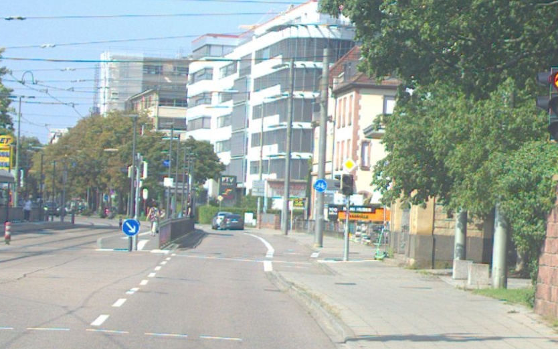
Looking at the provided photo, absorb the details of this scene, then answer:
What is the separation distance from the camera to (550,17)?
1422 inches

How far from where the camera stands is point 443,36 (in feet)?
119

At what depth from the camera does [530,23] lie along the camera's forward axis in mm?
36835

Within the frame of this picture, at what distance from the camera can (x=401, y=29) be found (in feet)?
125

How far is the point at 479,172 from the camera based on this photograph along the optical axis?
172ft
